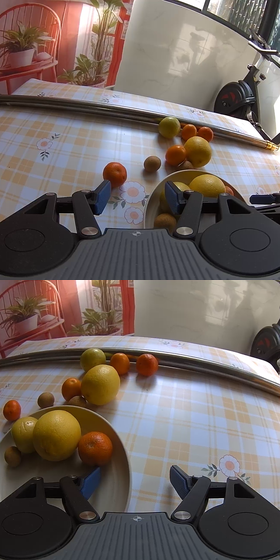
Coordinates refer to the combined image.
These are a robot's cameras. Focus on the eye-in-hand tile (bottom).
**what is distance of the yellow-checked flowered tablecloth at (x=207, y=418) to the camera
(Unit: cm)**
22.3 cm

**what is distance of the large yellow grapefruit at (x=57, y=438) to the camera
(Unit: cm)**
14.2 cm

**what is distance of the small brown round fruit at (x=13, y=456) to the camera
(Unit: cm)**
15.7 cm

**what is distance of the small orange mandarin at (x=71, y=388) to the camera
(Unit: cm)**
21.9 cm

**what is distance of the bright orange tangerine at (x=95, y=448) to the camera
(Unit: cm)**
15.4 cm

